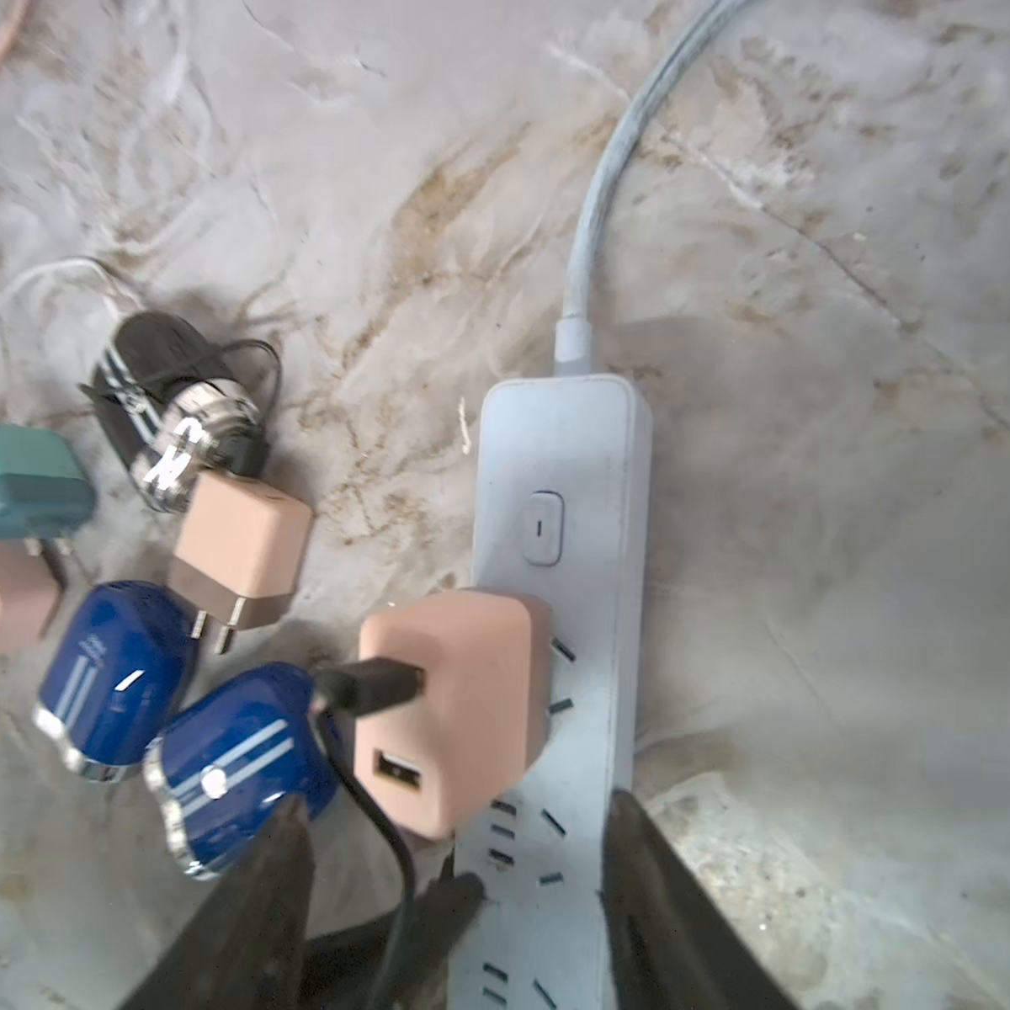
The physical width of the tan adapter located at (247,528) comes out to 4.5 centimeters.
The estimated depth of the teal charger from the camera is 24.4 centimeters.
